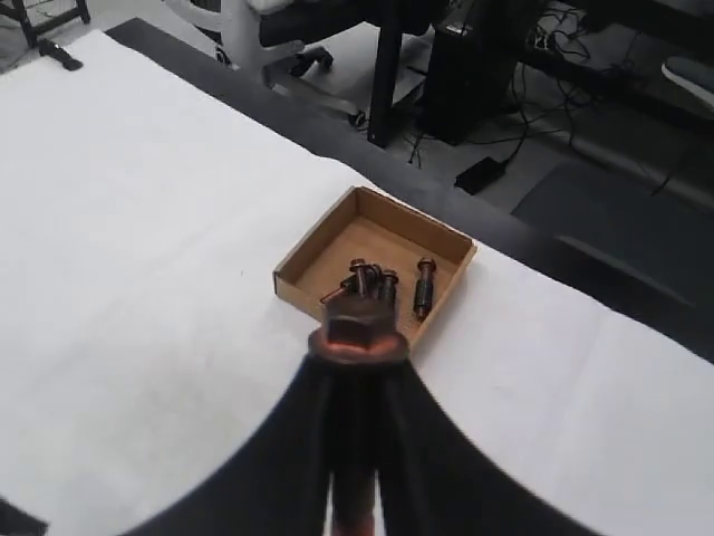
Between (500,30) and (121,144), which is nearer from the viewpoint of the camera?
(121,144)

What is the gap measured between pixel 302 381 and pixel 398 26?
4.937ft

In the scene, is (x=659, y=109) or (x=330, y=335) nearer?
(x=330, y=335)

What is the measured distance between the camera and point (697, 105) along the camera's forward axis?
1.92 m

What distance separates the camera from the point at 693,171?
71.91 inches

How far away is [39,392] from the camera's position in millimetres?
472

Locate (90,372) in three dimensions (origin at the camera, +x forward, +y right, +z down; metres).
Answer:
(0.487, -0.235, 0.112)

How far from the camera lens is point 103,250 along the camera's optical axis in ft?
1.88

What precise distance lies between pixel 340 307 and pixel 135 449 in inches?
16.09

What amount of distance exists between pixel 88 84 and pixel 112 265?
322mm

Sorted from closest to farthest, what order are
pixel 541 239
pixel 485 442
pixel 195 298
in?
pixel 485 442
pixel 195 298
pixel 541 239

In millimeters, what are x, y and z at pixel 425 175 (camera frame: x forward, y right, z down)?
(695, 85, -87)

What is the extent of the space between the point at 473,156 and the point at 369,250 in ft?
4.20

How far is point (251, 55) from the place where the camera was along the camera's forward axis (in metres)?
1.48

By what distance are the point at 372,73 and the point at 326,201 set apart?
4.696 feet

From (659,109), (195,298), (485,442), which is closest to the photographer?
(485,442)

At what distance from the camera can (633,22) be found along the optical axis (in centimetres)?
113.9

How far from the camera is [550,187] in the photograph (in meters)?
1.15

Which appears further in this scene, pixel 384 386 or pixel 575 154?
pixel 575 154

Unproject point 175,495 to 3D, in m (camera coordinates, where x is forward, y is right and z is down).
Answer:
(0.428, -0.141, 0.193)

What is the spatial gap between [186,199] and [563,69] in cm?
176.5

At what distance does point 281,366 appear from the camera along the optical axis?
506mm

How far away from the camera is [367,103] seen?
185.2cm
